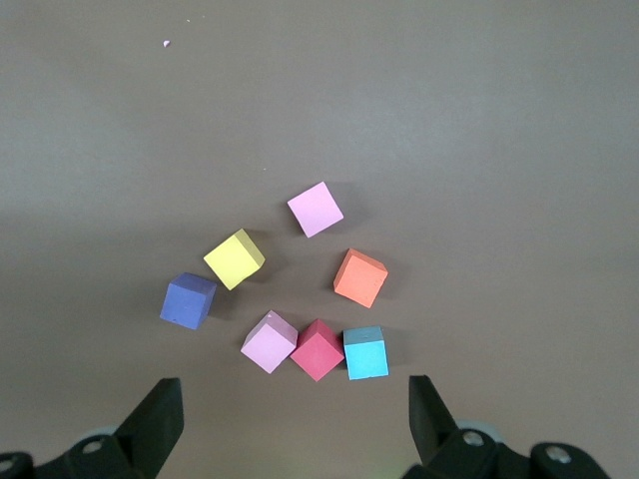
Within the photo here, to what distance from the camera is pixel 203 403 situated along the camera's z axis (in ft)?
2.21

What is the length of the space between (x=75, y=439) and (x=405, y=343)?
61.4 cm

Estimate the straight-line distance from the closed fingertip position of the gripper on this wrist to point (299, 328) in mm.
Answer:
490

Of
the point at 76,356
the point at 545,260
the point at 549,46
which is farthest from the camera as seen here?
the point at 76,356

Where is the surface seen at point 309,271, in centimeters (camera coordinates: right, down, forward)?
(-2.1, 5.0, 62.7)

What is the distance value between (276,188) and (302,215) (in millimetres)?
83

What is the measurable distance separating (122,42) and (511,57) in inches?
22.53

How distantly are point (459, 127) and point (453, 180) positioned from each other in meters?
0.08

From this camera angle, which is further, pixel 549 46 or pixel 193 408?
pixel 193 408

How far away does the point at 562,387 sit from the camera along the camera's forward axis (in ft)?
2.15

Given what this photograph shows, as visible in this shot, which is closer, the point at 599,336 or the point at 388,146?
the point at 388,146

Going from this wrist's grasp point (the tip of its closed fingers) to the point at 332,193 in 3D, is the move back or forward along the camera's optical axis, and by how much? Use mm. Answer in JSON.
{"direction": "forward", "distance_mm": 438}

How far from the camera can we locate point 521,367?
0.65 metres

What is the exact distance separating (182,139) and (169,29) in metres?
0.16

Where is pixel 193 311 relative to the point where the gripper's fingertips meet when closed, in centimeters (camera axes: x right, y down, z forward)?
(-18.3, 4.7, 41.7)

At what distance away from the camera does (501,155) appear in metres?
0.58

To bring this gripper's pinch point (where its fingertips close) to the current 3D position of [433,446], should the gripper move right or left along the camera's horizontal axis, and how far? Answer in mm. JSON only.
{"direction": "right", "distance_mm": 45}

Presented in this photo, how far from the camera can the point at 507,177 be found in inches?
23.28

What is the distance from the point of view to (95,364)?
2.163ft

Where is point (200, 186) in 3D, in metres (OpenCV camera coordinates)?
(-0.190, -0.086, 0.603)

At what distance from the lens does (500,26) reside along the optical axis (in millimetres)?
552

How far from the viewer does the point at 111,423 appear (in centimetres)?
68.1

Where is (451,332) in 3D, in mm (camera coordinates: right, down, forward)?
(216, 153, 640)

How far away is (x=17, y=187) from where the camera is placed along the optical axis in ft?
1.99

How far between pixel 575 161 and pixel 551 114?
8.2 cm

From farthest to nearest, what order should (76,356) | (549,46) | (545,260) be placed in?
(76,356) > (545,260) > (549,46)

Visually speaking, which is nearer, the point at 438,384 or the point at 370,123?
the point at 370,123
